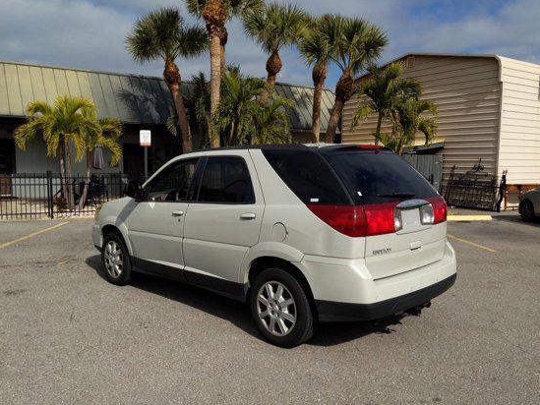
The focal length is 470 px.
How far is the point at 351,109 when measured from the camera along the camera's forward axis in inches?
816

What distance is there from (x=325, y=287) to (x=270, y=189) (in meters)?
1.03

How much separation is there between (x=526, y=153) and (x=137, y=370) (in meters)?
16.1

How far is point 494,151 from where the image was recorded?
607 inches

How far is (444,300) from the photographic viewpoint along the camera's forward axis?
5.53 meters

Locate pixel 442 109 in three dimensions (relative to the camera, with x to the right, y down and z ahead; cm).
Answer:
(631, -341, 1703)

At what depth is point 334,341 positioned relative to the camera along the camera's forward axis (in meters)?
4.29

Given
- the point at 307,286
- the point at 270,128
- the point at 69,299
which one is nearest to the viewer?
the point at 307,286

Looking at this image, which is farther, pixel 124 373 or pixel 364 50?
pixel 364 50

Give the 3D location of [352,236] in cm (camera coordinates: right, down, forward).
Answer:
(64, 26, 361)

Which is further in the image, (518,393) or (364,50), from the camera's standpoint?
(364,50)

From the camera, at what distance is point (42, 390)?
341 centimetres

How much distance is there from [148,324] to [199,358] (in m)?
1.00

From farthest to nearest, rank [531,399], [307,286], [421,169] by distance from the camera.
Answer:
[421,169] → [307,286] → [531,399]

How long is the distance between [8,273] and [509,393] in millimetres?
6553

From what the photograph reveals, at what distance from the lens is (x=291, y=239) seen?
3.93 meters

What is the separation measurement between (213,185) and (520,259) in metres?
5.94

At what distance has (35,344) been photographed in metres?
4.24

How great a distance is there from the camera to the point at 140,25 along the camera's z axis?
16.5 m

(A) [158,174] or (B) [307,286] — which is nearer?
(B) [307,286]

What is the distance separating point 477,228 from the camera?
11633 mm

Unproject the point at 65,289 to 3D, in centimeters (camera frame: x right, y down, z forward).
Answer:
(-262, 112, 599)

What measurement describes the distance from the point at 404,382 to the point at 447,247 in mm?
1602
